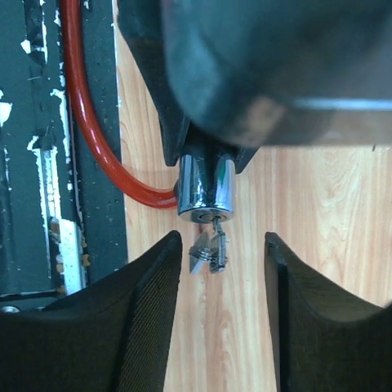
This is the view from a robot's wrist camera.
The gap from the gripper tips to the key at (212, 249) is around 0.6 cm.
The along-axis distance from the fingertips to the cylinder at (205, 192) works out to 1.2 cm.
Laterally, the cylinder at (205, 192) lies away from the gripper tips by 0.7 cm left.
